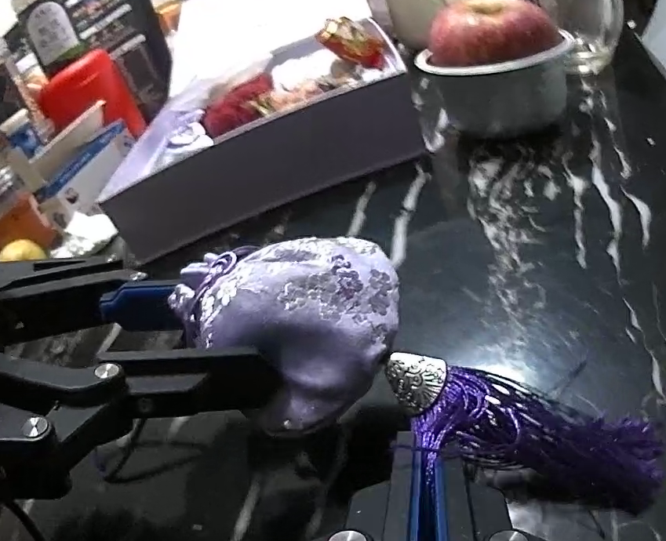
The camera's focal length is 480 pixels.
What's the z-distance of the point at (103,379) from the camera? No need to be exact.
11 cm
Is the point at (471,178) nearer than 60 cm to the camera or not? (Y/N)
Y
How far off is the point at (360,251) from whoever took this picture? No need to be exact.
15 cm
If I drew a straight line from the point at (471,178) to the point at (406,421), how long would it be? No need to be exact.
15 cm
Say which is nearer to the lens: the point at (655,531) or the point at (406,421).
The point at (655,531)
